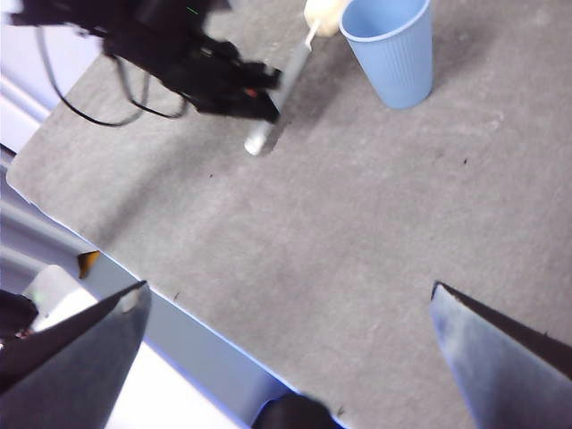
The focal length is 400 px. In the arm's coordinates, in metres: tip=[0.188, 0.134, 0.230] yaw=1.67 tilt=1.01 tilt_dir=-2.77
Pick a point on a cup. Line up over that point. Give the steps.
Cup: at (398, 57)
Going straight down, the gripper lands at: (403, 401)
Offset right in the image ~ 0.048 m
Offset up in the image ~ 0.271 m
Image right, in the arm's axes = (cos(yaw), sin(yaw)) = (cos(1.67), sin(1.67)) = (-0.099, 0.995)
Image up, in the arm's axes = (-sin(yaw), cos(yaw)) = (-0.995, -0.099)
Move = offset right * image right + offset up * image up = 0.048 * (-0.099, 0.995) + 0.271 * (-0.995, -0.099) = (-0.274, 0.021) m
New position = tip + move = (0.188, 0.134) + (-0.274, 0.021) = (-0.086, 0.155) m
Length of the move = sqrt((-0.274)**2 + 0.021**2) = 0.275 m
Lined up before moving (within 0.02 m)? 0.275 >= 0.02, so no
